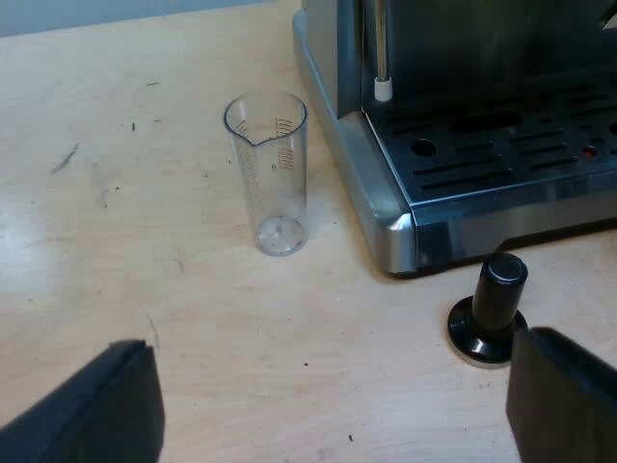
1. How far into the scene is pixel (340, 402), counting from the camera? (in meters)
about 0.352 m
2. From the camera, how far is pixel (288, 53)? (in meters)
about 0.614 m
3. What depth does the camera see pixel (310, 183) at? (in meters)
about 0.480 m
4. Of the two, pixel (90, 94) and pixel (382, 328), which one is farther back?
pixel (90, 94)
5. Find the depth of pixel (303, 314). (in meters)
about 0.395 m
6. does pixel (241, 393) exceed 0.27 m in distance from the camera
yep
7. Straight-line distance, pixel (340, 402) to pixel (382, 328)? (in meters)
about 0.060 m
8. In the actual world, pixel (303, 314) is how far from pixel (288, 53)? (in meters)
about 0.332 m
